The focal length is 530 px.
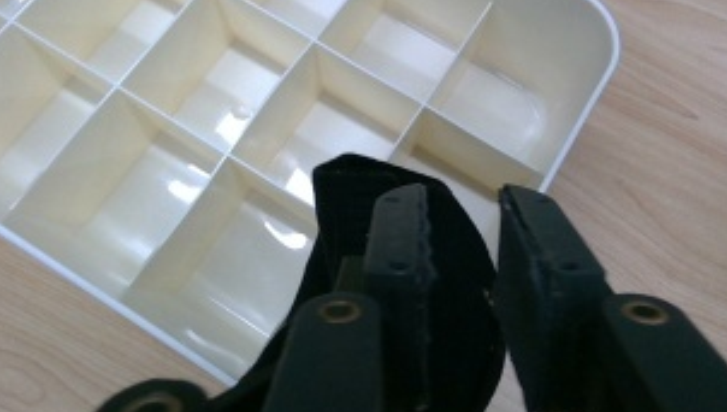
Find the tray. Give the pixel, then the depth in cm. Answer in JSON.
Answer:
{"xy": [595, 39], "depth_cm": 20.9}

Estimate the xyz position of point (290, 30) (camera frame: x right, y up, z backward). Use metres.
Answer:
(-0.033, 0.080, -0.241)

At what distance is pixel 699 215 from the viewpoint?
10.06 inches

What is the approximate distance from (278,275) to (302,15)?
0.465 ft

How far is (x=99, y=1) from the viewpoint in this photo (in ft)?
0.903

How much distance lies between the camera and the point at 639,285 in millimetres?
249

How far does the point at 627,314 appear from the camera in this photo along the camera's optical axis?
68 millimetres

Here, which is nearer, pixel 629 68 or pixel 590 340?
pixel 590 340

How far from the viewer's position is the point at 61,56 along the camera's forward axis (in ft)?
0.833

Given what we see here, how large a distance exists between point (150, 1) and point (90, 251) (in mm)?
138

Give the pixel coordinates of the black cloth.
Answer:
(347,196)

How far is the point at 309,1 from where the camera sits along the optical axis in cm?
29.2

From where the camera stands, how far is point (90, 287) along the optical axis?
7.17 inches

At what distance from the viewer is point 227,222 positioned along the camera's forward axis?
26.2 cm

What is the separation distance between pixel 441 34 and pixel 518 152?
0.254ft

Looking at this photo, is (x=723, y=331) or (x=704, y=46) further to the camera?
(x=704, y=46)

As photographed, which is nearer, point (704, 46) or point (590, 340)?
point (590, 340)

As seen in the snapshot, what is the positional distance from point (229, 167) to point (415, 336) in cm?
17.2

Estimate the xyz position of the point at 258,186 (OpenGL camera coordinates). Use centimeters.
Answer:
(-4.8, 0.9, -25.2)
